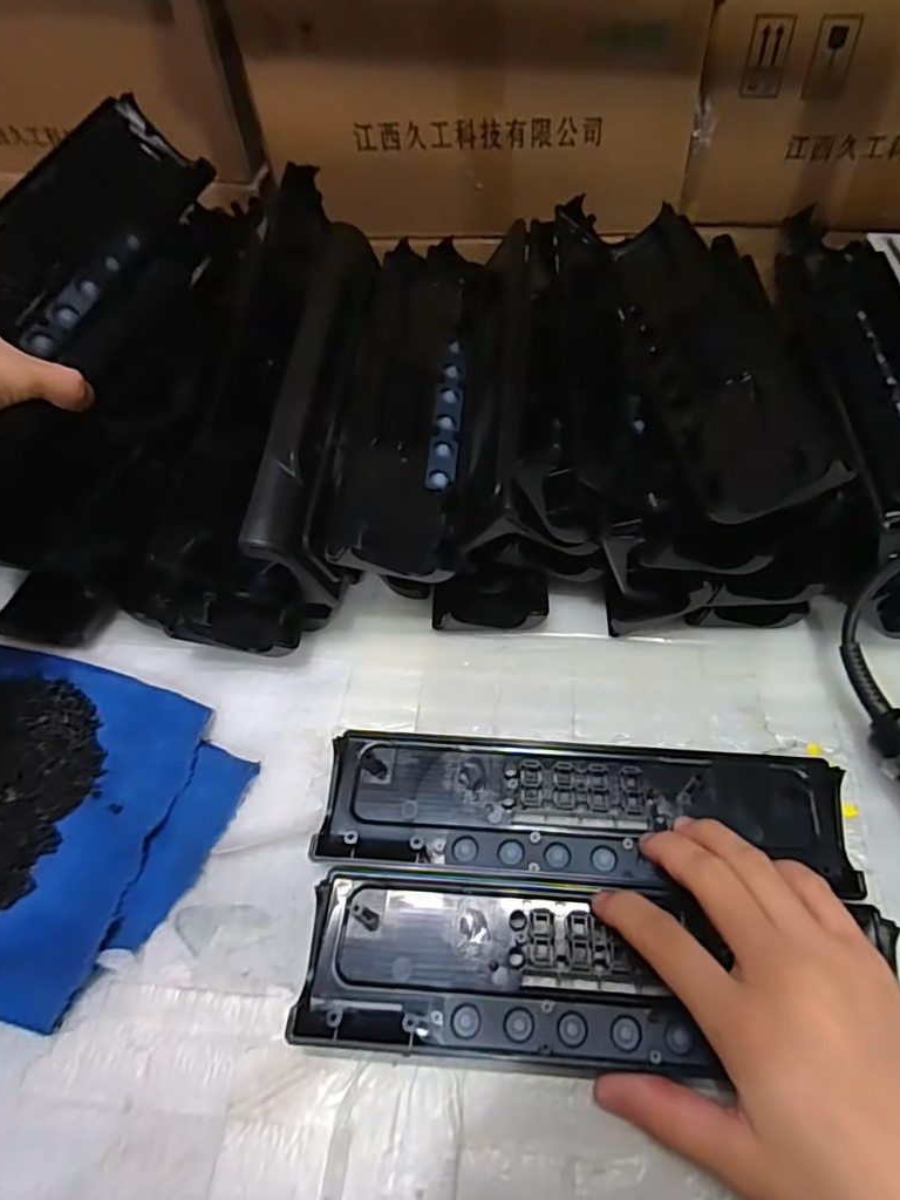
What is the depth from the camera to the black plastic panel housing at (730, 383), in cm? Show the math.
Edges: (661, 213), (798, 505)
True span parallel to the image plane ≈ 19.3 cm
Apparent span = √((798 − 661)² + (505 − 213)²) = 323 px
Focal length ≈ 670 px
Distance = focal length × true span / apparent span = 670 × 19.3 / 323 = 40.0 cm
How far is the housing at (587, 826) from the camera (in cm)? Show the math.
Edges: (327, 801), (844, 833)
True span parallel to the image plane ≈ 25.3 cm
Apparent span = √((844 − 327)² + (833 − 801)²) = 518 px
Distance = focal length × true span / apparent span = 670 × 25.3 / 518 = 32.7 cm
